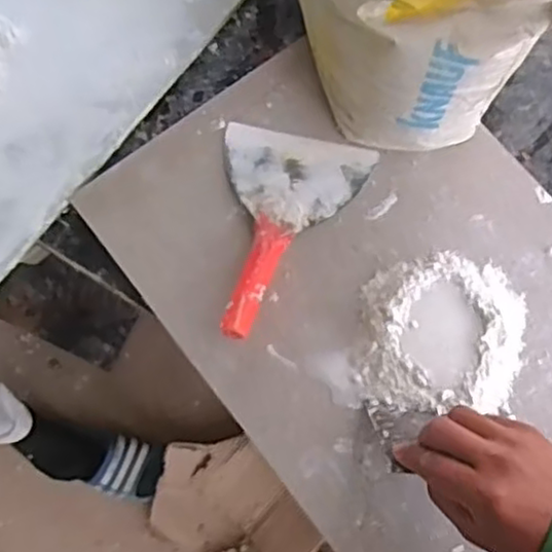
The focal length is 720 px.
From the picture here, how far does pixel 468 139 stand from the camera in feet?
2.203

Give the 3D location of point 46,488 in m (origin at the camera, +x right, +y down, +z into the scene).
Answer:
(-0.423, 0.393, 1.351)

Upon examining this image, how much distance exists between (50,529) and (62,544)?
3.4 cm

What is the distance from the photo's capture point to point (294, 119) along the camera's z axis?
687 millimetres

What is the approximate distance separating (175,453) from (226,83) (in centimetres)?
82.6

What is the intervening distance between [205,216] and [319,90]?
168 mm

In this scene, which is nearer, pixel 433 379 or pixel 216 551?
pixel 433 379

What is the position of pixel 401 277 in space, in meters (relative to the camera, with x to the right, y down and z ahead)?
(0.111, 0.001, 0.631)

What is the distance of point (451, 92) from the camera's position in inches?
23.17

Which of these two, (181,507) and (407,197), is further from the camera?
(181,507)

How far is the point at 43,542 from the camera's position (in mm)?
1346

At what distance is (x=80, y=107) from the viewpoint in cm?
68.7

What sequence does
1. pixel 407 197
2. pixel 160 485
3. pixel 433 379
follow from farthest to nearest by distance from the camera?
pixel 160 485 → pixel 407 197 → pixel 433 379

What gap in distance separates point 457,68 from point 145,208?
295 millimetres

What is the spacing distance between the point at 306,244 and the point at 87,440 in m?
0.849

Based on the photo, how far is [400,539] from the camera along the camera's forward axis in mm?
587

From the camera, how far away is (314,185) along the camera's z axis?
2.153ft

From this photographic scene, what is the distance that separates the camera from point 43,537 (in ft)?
4.414

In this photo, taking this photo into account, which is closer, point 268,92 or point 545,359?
point 545,359

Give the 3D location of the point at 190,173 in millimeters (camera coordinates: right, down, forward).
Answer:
(-78, -95, 663)

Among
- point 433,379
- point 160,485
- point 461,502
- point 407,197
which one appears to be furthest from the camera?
point 160,485

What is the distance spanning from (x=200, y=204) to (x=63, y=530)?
92.8 cm

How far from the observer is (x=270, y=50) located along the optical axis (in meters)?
0.717
